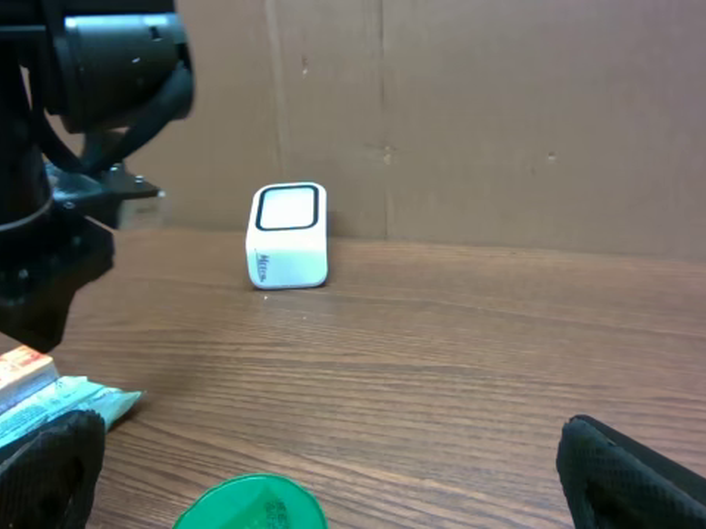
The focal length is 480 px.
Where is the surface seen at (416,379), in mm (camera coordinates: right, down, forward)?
(51, 94, 389)

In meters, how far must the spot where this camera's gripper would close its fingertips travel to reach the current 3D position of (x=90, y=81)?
0.191

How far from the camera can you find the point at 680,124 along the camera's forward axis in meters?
0.503

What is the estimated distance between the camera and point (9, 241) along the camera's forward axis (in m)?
0.220

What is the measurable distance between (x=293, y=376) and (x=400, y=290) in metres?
0.176

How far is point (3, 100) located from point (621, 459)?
9.47 inches

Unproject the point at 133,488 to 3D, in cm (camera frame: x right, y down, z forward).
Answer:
(-14.3, 14.6, 30.3)

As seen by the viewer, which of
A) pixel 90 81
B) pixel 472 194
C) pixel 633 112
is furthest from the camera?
pixel 472 194

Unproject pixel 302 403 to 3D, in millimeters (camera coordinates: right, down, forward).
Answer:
(-40, 108, 370)

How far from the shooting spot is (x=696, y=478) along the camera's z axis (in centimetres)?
6.9

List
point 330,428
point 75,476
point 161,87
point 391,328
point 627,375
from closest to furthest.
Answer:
point 75,476 < point 161,87 < point 330,428 < point 627,375 < point 391,328

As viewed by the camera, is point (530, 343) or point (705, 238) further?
point (705, 238)

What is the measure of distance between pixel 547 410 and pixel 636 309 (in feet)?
0.609

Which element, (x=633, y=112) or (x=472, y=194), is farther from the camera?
(x=472, y=194)

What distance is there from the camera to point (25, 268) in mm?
227

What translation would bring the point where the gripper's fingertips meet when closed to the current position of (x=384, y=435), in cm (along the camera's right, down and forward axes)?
(2.6, 8.6, 24.2)

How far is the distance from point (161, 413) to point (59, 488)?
31.3 cm

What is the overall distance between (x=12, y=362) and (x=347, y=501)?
30.9 centimetres

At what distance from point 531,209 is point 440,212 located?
10.9cm

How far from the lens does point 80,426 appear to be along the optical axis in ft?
0.282

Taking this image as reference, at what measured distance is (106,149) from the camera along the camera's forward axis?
230 millimetres

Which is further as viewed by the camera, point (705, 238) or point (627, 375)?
point (705, 238)

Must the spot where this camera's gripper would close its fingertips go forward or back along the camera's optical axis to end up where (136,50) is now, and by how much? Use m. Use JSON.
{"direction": "forward", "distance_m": 0.116}

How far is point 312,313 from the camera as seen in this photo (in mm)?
490

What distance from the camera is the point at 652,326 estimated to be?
1.446ft

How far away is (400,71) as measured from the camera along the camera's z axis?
0.559 metres

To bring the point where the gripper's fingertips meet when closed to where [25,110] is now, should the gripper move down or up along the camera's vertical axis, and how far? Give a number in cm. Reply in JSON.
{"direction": "up", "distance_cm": 10.2}
